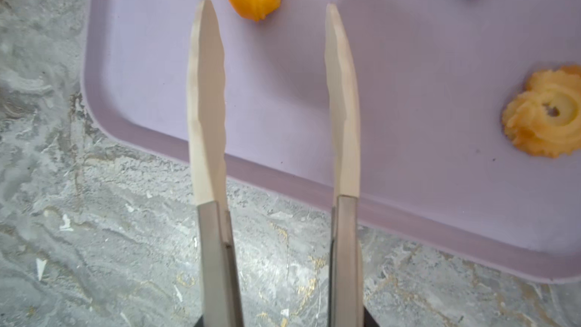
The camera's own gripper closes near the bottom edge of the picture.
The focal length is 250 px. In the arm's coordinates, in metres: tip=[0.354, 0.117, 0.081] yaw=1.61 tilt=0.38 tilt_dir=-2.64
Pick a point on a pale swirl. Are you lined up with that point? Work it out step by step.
Pale swirl: at (558, 110)
Going straight down, the gripper lands at: (314, 247)
Gap right in the picture ≈ 0.117 m
Gap up in the picture ≈ 0.076 m
Picture right, in the arm's axes = (cos(yaw), sin(yaw)) = (cos(1.61), sin(1.61)) = (-0.039, 0.999)
Picture up, in the arm's axes = (-sin(yaw), cos(yaw)) = (-0.999, -0.039)
Move = gap right * picture right + gap up * picture up = 0.117 * (-0.039, 0.999) + 0.076 * (-0.999, -0.039) = (-0.080, 0.114) m
Goal = tip + move = (0.354, 0.117) + (-0.080, 0.114) = (0.274, 0.231) m
Length of the move = sqrt((-0.080)^2 + 0.114^2) = 0.139 m
Lined up (within 0.02 m)? 0.139 >= 0.02, so no
